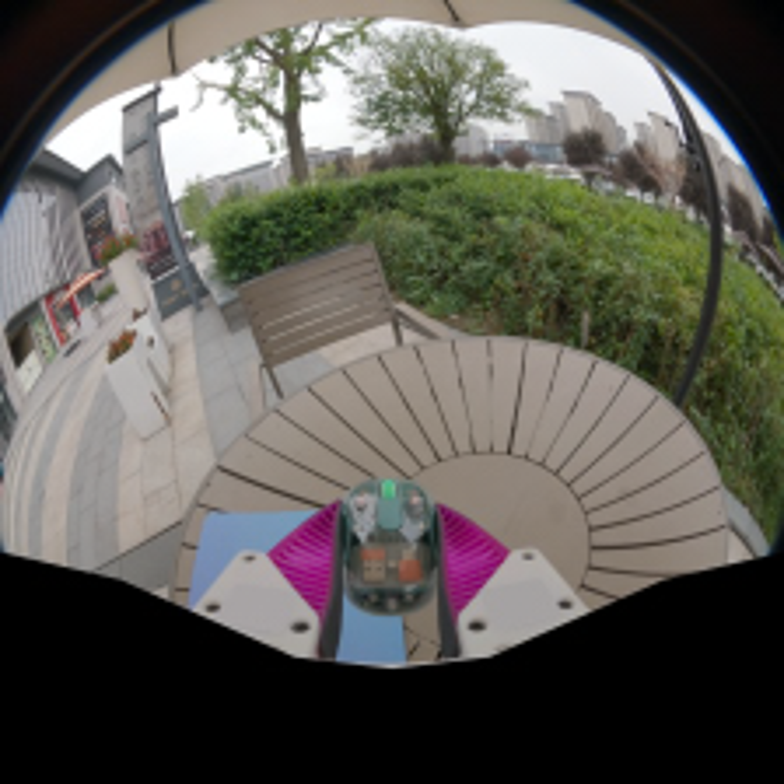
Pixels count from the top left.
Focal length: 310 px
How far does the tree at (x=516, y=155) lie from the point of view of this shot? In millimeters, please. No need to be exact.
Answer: 4292 millimetres
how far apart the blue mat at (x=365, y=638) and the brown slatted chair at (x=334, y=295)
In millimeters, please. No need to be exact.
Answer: 952 millimetres
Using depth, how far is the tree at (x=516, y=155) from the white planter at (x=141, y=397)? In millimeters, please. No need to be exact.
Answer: 6850 millimetres
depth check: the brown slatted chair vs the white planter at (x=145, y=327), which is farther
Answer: the white planter
